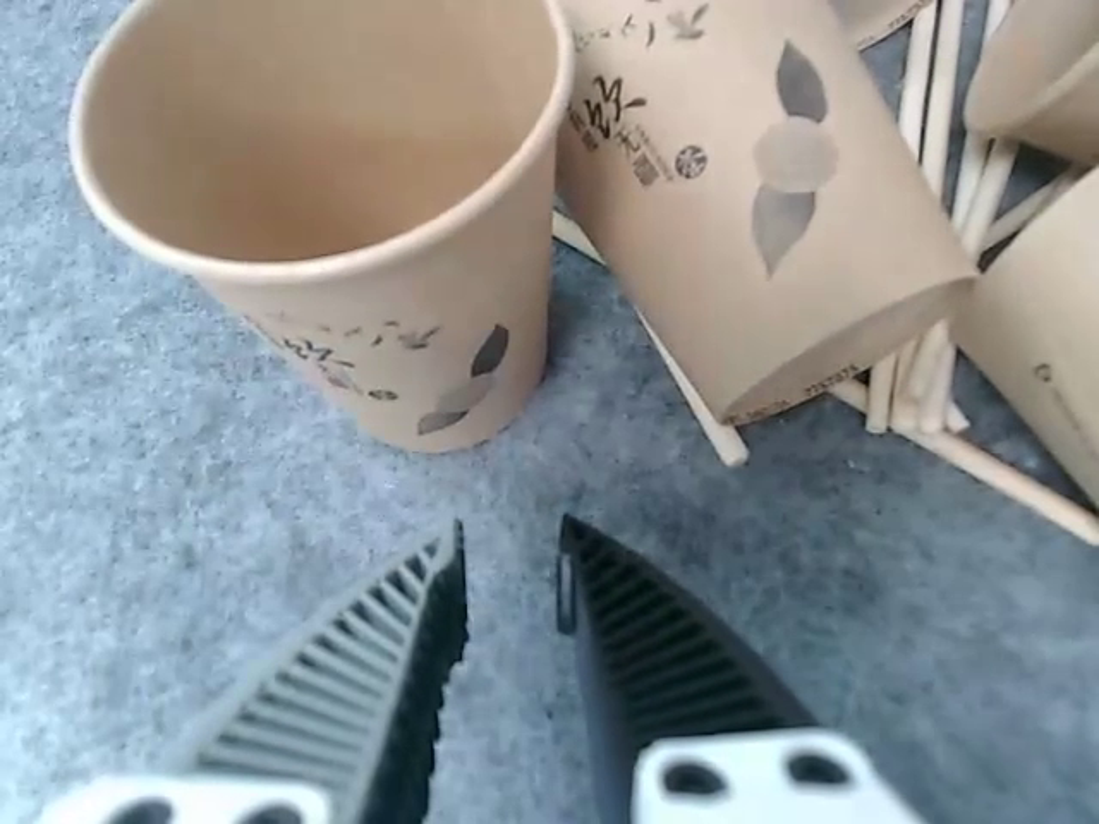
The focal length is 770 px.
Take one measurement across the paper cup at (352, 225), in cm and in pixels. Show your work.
True span ~ 6.1 cm
Endpoints: (107, 225), (550, 225)
Apparent span = 550 - 107 = 443 px
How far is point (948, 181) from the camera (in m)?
0.188
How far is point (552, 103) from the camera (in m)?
0.101
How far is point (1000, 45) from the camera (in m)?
0.182
